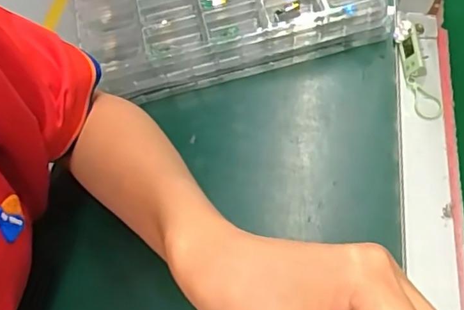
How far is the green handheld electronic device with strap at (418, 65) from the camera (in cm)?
48.1
